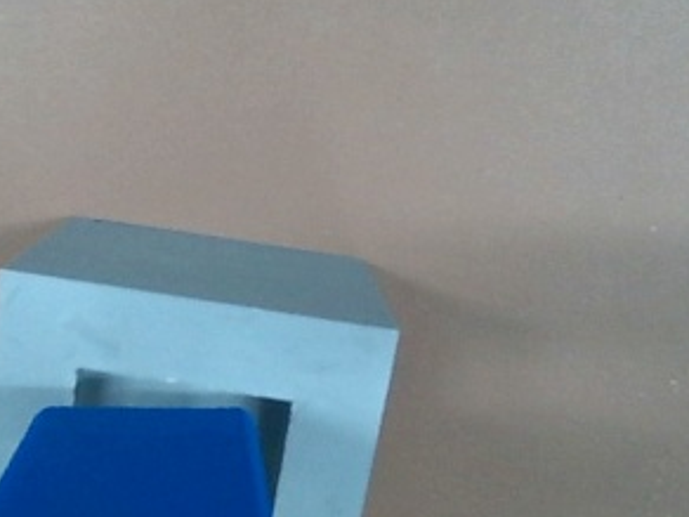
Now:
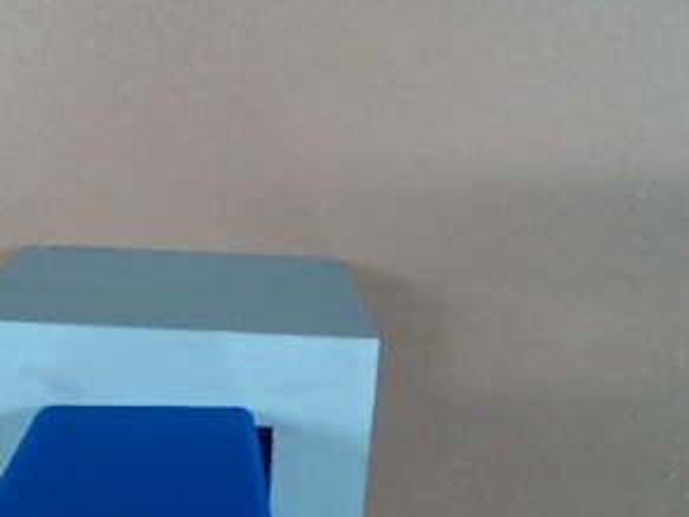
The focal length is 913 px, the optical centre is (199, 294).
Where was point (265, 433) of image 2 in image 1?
[284, 412]
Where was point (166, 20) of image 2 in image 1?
[227, 18]
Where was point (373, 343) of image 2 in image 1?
[393, 334]
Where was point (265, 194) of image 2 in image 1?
[301, 191]
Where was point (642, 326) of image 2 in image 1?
[641, 353]
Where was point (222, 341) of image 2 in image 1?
[256, 316]
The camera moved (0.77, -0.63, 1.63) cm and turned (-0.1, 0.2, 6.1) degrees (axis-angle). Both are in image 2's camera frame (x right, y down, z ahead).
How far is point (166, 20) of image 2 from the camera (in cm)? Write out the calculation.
Same point in image 1: (227, 18)
Lens distortion: small
Corrected for the turn = (227, 18) rotated by (0.1, -0.2, -6.1) degrees = (194, 15)
Shift in x = 194 - 166 = 28 px
Pixels from centre = 194 - 199 = -5 px
Depth = (focal length * move right - pixels from centre * move ahead) / shift = (913 * 0.77 - (-5) * 1.63) / 28 = (703.01 - (-8.15)) / 28 = 711.16 / 28 = 25.4 cm
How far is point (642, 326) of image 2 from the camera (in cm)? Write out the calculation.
Same point in image 1: (641, 353)
Lens distortion: small
Corrected for the turn = (641, 353) rotated by (0.1, -0.2, -6.1) degrees = (641, 304)
Shift in y = 304 - 326 = -22 px
Pixels from centre = 304 - 294 = 10 px
Depth = (focal length * move down - pixels from centre * move ahead) / shift = (913 * (-0.63) - 10 * 1.63) / (-22) = (-575.19 - 16.3) / (-22) = -591.49 / (-22) = 26.9 cm
